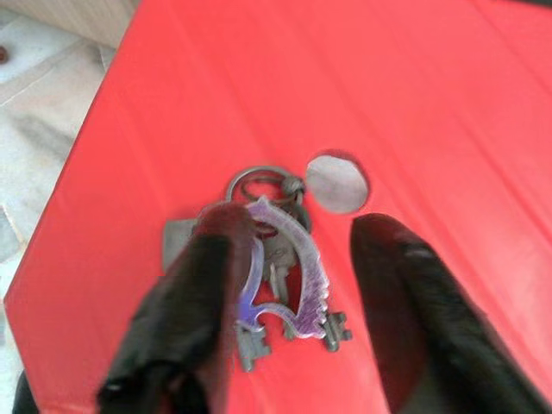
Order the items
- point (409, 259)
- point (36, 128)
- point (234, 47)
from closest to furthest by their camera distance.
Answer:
point (409, 259)
point (234, 47)
point (36, 128)

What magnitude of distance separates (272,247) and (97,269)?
7.7 centimetres

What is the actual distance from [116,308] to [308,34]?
0.158 m

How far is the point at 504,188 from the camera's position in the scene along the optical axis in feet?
0.507

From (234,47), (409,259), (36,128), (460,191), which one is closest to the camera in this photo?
(409,259)

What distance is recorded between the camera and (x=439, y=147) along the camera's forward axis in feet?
0.525

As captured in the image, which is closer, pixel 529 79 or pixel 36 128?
pixel 529 79

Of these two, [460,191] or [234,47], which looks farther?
[234,47]

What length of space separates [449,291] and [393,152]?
0.108 m

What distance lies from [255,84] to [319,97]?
32 millimetres

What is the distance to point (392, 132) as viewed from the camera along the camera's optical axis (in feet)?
0.533

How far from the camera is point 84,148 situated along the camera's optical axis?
6.55 inches

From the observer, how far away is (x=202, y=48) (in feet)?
0.581

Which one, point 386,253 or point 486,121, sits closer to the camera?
point 386,253

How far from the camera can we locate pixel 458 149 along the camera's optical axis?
0.159 m

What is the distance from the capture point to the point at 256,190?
0.520 feet

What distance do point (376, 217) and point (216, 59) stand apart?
4.76 inches

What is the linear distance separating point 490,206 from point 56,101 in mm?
750

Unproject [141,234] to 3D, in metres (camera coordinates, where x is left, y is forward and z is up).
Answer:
(0.057, 0.154, -0.015)

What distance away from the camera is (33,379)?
14.2cm

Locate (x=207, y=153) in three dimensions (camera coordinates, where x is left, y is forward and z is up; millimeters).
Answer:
(29, 163, 22)

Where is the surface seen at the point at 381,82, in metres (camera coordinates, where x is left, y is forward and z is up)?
(-0.056, 0.169, 0.058)

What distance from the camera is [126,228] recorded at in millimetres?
155
